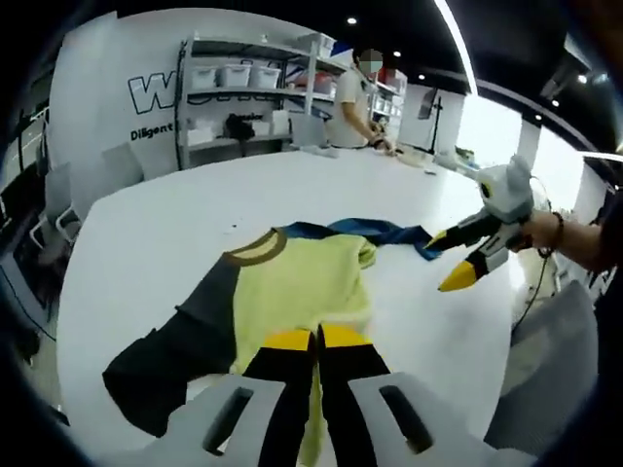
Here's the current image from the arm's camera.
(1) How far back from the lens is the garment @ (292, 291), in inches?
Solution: 11.6 in
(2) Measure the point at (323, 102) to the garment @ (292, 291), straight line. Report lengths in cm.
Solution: 351.4 cm
